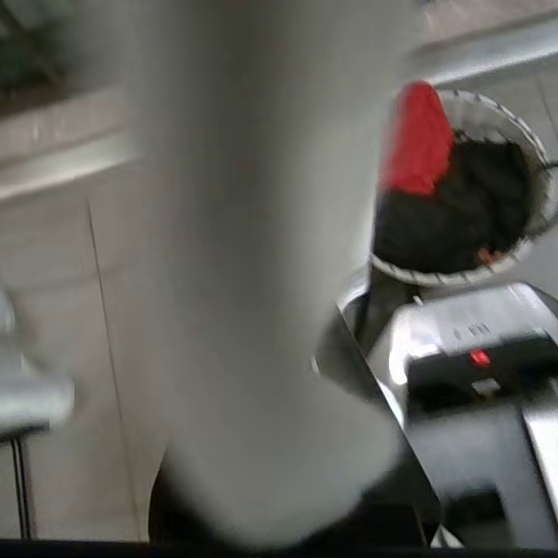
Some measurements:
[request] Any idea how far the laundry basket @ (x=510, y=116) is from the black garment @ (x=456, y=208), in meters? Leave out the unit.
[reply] 0.183
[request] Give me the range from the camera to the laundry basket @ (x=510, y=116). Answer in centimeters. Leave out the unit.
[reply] 87.0
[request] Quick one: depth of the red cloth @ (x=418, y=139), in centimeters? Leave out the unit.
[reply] 86.9
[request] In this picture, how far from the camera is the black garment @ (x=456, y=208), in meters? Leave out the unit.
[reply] 0.885
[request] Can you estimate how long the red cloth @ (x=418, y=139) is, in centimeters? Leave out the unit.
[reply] 18.6
